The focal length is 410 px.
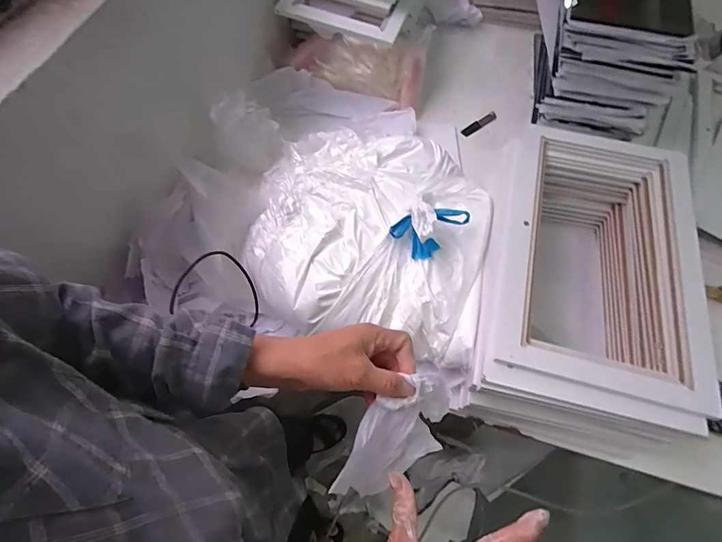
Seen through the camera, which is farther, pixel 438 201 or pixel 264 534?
pixel 438 201

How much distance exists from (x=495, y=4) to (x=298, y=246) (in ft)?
2.81

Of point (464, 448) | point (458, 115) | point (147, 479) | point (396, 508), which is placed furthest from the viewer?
point (464, 448)

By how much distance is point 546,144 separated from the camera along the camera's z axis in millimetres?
670

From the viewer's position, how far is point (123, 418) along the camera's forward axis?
31.1cm

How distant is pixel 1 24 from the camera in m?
0.49

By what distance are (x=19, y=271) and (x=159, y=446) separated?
178mm

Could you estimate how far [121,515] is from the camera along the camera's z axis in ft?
0.79

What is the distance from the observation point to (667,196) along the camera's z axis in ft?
2.08

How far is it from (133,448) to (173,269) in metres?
0.47

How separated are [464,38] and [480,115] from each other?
0.28m

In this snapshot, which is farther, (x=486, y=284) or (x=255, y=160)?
(x=255, y=160)

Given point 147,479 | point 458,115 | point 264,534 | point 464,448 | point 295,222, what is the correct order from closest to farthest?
point 147,479 → point 264,534 → point 295,222 → point 458,115 → point 464,448

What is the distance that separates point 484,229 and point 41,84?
60.9 centimetres

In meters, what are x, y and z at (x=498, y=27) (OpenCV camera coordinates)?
(0.353, -0.625, 1.044)

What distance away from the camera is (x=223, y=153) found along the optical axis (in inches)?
26.39

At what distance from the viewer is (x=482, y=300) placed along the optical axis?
0.59m

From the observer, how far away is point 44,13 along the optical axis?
1.615 ft

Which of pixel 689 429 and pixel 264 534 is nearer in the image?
pixel 264 534

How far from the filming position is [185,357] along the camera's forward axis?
37.1cm

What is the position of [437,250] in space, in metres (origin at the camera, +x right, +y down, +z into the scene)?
(0.118, -0.031, 0.627)

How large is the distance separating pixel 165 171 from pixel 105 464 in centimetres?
49.0

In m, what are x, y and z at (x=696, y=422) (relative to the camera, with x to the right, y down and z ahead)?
(0.388, 0.175, 0.471)
